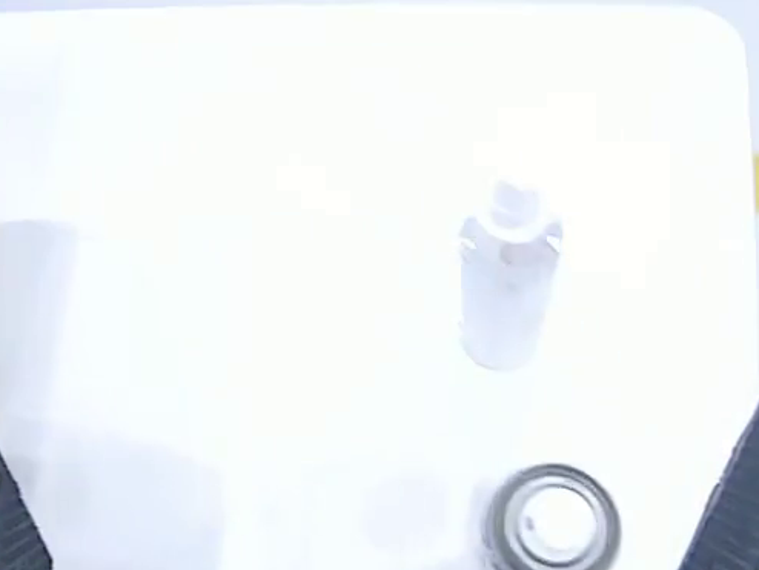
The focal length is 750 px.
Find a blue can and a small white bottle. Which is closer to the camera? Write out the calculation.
Blue can: pixel (555, 533), depth: about 22.8 cm
Small white bottle: pixel (509, 288), depth: about 28.3 cm
Compare the depths: 22.8 < 28.3
Closer to the camera: blue can
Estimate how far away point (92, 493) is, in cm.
35.2
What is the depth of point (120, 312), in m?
0.38
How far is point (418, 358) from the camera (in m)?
0.35
